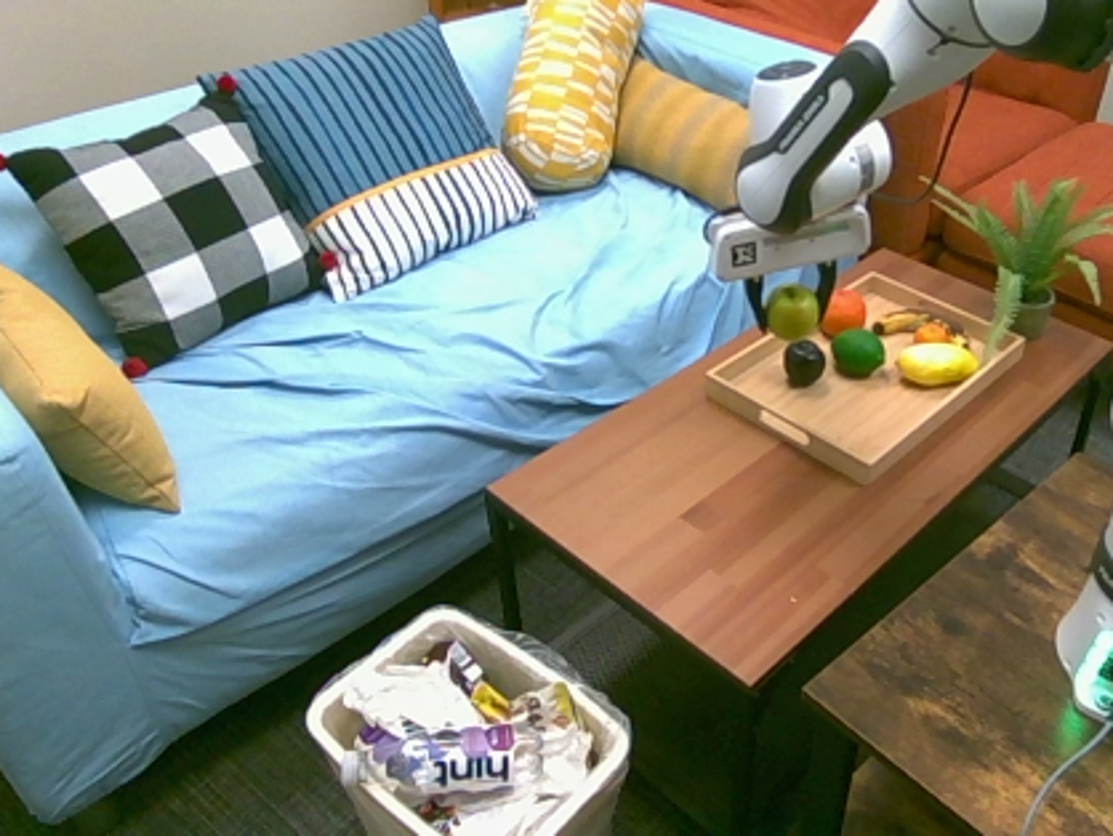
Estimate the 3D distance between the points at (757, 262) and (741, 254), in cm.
2.5
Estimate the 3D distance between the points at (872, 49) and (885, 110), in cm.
5.8
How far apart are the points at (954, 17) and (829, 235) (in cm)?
42.5
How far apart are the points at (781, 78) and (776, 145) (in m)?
0.126
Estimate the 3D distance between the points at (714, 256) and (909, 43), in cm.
40.4
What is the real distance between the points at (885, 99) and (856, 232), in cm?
34.7
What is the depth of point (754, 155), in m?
1.072
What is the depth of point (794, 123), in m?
1.014
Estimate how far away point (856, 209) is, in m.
1.256
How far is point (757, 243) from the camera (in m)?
1.263
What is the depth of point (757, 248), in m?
1.264
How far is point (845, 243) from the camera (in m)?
1.291
